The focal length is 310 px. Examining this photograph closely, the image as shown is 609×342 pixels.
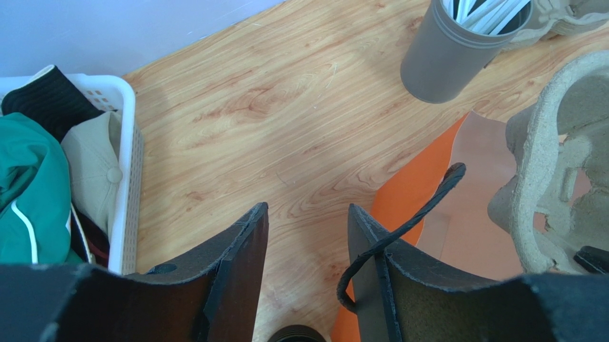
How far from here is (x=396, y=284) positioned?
0.212 feet

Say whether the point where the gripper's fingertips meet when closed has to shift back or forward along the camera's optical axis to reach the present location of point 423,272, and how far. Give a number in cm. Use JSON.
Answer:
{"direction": "back", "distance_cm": 7.9}

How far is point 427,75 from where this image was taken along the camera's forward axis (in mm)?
439

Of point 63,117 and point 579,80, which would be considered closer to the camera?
point 579,80

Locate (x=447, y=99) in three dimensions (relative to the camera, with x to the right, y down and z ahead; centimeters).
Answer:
(21.7, -11.6, 48.0)

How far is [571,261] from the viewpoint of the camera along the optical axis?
0.145 m

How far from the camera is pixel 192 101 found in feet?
1.594

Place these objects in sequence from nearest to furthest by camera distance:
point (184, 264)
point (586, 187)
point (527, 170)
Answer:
1. point (184, 264)
2. point (527, 170)
3. point (586, 187)

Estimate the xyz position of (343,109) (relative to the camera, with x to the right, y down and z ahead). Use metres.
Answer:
(0.054, -0.101, 0.483)

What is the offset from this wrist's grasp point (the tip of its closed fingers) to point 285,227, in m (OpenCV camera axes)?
(-0.033, 0.057, 0.289)

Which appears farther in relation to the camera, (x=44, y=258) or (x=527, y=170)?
(x=44, y=258)

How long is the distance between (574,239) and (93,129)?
42.7cm

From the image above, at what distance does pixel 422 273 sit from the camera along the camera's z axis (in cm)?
6.9

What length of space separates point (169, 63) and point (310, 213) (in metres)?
0.338

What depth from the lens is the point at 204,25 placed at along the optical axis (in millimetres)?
493

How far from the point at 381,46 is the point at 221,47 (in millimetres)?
265

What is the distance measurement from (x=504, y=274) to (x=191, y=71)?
50.1cm

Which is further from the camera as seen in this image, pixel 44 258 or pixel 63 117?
pixel 63 117

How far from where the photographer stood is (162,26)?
45.6 centimetres

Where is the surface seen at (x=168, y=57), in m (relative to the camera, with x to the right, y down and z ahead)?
(-0.232, -0.192, 0.505)

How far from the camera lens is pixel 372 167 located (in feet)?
1.510

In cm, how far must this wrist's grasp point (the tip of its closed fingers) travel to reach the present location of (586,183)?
15.9

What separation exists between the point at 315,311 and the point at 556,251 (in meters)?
0.320

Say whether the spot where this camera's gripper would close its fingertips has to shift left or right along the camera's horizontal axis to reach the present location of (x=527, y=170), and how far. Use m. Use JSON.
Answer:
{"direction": "right", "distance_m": 0.086}

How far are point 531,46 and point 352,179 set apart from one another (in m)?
0.385

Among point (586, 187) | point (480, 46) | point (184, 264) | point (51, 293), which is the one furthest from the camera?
point (480, 46)

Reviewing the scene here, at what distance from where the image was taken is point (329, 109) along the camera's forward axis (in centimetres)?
48.3
